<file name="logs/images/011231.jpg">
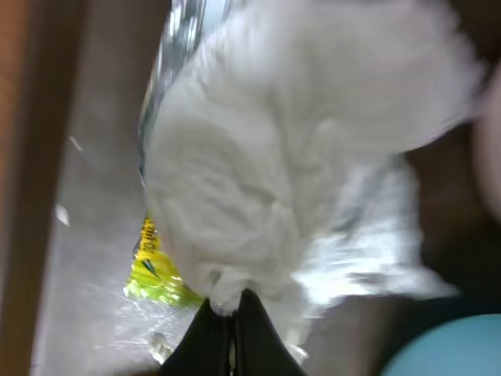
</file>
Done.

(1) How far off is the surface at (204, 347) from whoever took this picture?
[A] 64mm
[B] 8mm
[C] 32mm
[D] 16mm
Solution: [A] 64mm
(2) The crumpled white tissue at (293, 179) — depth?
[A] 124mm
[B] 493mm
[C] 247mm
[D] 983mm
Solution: [A] 124mm
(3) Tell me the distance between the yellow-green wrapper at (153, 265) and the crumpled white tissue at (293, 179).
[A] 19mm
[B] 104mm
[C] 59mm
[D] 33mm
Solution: [C] 59mm
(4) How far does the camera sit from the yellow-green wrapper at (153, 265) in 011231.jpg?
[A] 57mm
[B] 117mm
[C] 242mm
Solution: [B] 117mm
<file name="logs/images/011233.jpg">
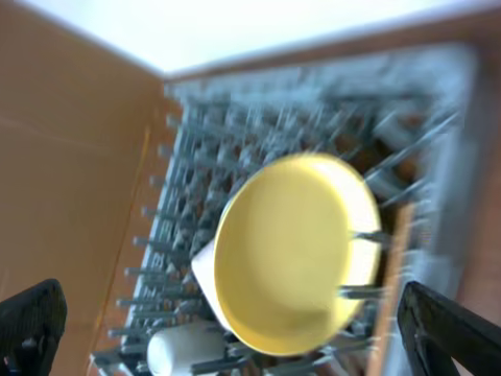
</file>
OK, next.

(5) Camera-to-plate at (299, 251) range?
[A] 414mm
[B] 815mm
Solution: [A] 414mm
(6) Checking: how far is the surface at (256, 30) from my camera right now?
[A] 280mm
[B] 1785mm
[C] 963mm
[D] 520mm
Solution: [D] 520mm
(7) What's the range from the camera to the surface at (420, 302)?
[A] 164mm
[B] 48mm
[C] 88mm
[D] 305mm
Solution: [C] 88mm
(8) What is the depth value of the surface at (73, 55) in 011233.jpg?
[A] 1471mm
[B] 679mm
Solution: [B] 679mm
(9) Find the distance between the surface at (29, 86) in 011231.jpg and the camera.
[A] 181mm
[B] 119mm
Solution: [B] 119mm
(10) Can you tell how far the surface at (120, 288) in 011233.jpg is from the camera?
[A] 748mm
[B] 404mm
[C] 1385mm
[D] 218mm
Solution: [A] 748mm
